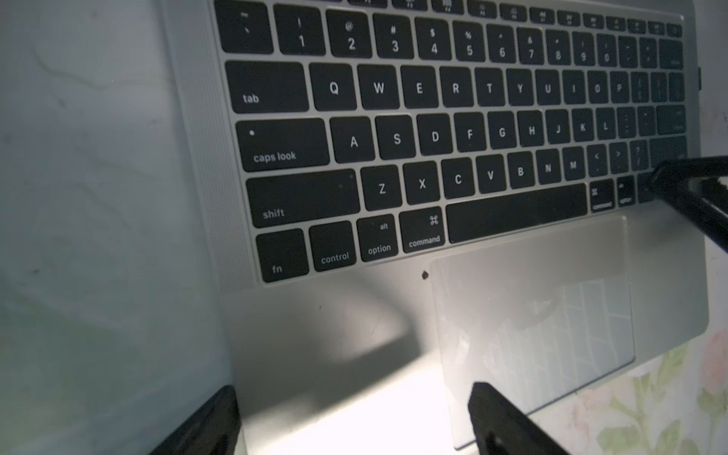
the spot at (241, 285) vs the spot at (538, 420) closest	The spot at (241, 285).
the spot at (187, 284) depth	8.9 cm.
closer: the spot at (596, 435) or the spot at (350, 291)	The spot at (350, 291).
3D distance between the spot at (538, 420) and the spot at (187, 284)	18.8 cm.
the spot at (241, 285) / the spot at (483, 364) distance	12.0 cm.
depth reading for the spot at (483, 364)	12.9 cm.
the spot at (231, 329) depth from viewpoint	9.2 cm.
